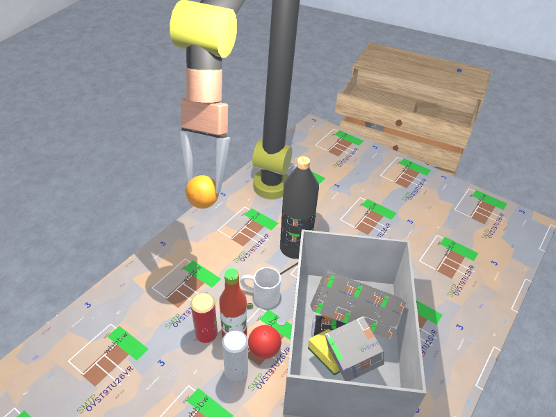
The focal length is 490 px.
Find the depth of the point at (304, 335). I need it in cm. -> 118
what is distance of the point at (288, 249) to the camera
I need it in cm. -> 133
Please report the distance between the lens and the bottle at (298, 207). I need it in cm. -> 121
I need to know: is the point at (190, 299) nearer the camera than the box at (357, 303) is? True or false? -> false
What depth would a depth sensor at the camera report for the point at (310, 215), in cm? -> 124
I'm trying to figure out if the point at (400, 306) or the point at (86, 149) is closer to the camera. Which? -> point at (400, 306)
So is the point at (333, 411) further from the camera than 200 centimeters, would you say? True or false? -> false
